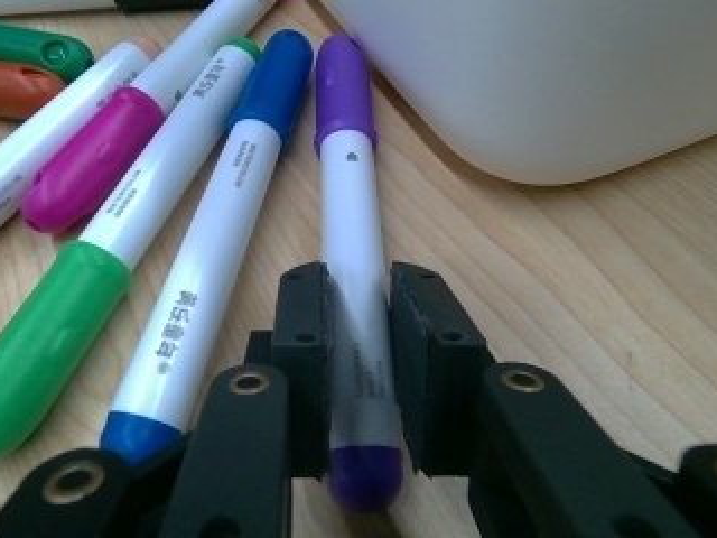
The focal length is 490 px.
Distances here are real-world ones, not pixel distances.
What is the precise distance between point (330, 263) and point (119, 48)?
10.8 cm

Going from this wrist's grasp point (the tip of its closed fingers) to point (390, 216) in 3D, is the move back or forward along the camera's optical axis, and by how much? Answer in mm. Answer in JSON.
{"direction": "forward", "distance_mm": 21}

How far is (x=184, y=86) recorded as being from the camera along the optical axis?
0.143 m

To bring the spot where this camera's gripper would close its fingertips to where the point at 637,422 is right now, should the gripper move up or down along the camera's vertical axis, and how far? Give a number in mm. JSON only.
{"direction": "down", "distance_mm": 26}

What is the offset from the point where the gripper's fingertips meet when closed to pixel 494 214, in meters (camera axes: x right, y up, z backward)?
(0.037, 0.022, -0.023)

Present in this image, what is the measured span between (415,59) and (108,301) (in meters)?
0.098

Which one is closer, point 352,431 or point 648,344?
point 352,431

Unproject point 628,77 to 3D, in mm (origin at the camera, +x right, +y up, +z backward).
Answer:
(54, 38, -102)

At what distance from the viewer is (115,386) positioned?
0.340 feet

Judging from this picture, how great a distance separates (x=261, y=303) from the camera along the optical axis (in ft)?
0.384

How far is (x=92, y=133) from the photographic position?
12.3cm

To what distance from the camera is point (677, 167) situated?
149mm

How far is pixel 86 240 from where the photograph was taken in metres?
0.106

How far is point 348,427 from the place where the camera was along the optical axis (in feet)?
0.259

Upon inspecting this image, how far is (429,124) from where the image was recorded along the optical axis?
0.142 meters

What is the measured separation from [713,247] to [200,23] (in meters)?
0.162

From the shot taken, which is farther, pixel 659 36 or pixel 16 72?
pixel 16 72

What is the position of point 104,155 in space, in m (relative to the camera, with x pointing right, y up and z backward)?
(-0.066, 0.030, -0.122)

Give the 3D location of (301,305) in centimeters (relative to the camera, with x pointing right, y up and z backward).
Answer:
(-0.9, -0.6, -7.7)

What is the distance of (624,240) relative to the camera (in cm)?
13.3

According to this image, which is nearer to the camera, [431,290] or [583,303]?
[431,290]

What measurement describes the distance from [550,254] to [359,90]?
0.068 m

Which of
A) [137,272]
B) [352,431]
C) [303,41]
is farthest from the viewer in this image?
[303,41]

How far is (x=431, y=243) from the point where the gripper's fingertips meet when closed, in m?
0.029

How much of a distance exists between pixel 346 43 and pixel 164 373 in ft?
0.380

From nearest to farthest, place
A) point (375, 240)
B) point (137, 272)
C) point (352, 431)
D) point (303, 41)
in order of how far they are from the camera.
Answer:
point (352, 431) → point (375, 240) → point (137, 272) → point (303, 41)

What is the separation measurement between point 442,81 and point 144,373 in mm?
97
